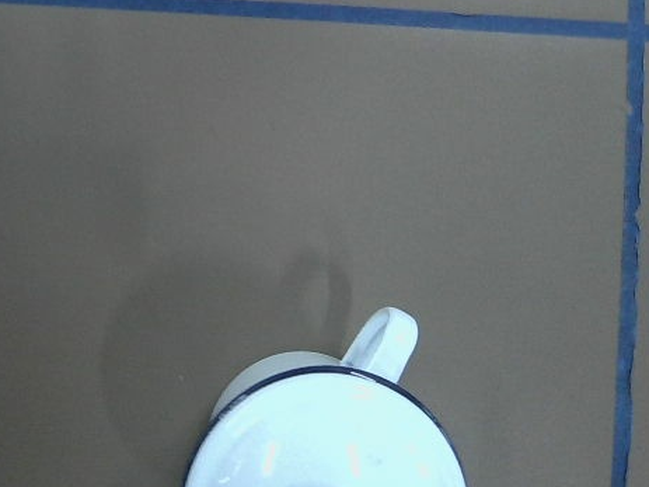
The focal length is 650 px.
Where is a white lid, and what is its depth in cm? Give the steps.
Position in the image: (324, 465)
Edge pixels: (192, 463), (457, 463)
Apparent span = 457 − 192 = 265 px
Actual span ≈ 9.7 cm
Depth = focal length × actual span ÷ apparent span = 650 × 9.7 ÷ 265 = 23.8 cm
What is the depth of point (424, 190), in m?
0.351
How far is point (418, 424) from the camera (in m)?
0.240
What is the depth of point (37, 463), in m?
0.343
